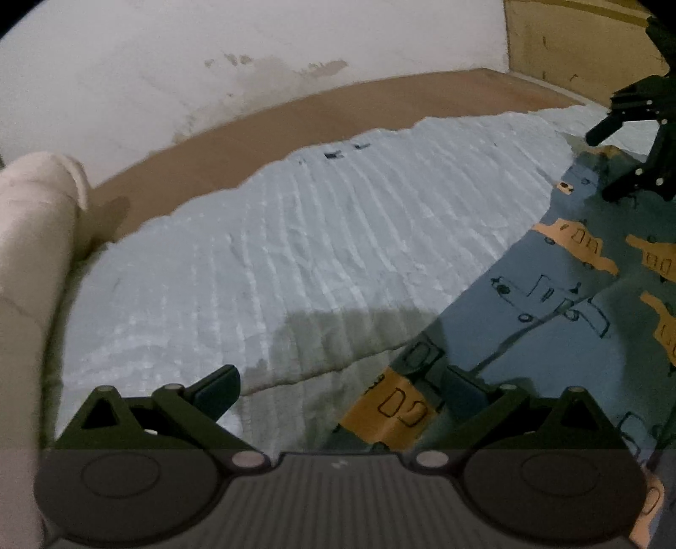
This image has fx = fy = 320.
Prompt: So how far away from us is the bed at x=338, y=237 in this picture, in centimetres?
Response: Maybe 27.6 centimetres.

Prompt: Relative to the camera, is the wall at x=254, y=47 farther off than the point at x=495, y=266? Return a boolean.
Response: true

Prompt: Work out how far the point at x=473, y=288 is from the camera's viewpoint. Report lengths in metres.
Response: I'd say 0.195 metres.

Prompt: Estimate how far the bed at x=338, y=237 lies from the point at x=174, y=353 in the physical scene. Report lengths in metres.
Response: Approximately 0.174 metres.

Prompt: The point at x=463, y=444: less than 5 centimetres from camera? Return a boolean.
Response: false

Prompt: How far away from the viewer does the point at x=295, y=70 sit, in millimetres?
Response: 948 millimetres from the camera.

